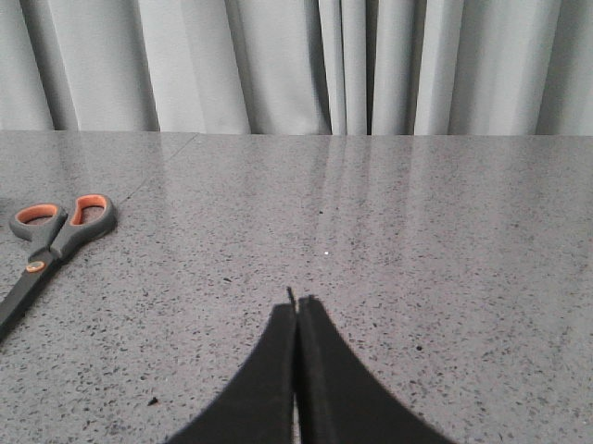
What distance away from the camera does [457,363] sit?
0.23 meters

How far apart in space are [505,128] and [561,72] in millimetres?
95

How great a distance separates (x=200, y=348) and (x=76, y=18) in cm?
54.5

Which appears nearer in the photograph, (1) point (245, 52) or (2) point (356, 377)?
(2) point (356, 377)

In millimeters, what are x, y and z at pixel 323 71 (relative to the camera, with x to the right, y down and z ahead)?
(33, -197, 635)

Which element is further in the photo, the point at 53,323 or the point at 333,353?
the point at 53,323

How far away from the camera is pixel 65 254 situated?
317 millimetres

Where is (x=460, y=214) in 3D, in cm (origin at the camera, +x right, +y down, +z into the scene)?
(13.3, 0.1, 37.9)

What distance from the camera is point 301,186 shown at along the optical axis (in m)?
0.45

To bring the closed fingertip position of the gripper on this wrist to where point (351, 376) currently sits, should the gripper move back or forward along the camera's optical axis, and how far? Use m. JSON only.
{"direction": "back", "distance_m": 0.038}

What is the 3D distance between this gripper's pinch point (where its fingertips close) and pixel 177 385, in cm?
12.4

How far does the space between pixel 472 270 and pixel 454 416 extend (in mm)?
124

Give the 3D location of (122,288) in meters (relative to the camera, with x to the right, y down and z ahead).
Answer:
(-0.112, 0.048, 0.290)

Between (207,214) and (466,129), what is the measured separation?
1.365 ft

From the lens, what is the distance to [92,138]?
0.61 m

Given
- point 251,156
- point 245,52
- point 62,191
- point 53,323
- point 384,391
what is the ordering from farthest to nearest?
1. point 245,52
2. point 251,156
3. point 62,191
4. point 53,323
5. point 384,391

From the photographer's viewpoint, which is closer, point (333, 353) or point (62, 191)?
point (333, 353)

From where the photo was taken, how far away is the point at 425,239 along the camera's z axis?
1.116 ft

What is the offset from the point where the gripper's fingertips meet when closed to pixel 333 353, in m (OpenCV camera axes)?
(0.006, -0.005, -0.031)

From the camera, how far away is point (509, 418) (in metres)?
0.20

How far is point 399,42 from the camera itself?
22.65 inches

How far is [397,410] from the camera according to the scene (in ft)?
0.22

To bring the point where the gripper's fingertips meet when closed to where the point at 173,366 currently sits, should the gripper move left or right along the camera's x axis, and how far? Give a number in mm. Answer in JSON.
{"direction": "left", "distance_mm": 63}

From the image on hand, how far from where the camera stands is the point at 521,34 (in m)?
0.56

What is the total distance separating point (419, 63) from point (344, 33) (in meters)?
0.11

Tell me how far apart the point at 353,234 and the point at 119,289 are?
170 mm

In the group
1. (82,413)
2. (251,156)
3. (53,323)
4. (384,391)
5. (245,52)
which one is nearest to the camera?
(384,391)
